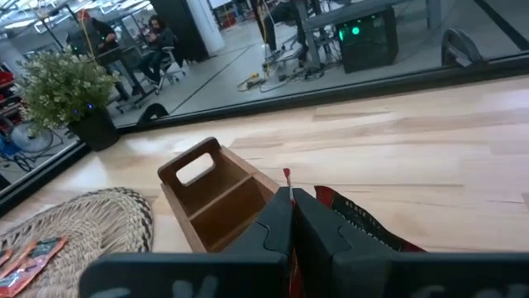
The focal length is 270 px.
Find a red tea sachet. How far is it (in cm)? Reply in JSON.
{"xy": [41, 251], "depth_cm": 32.2}
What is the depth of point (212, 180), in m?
0.294
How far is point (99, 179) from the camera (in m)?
0.473
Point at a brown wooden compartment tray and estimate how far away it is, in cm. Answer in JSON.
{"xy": [217, 202], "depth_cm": 21.8}
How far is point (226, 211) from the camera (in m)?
0.225
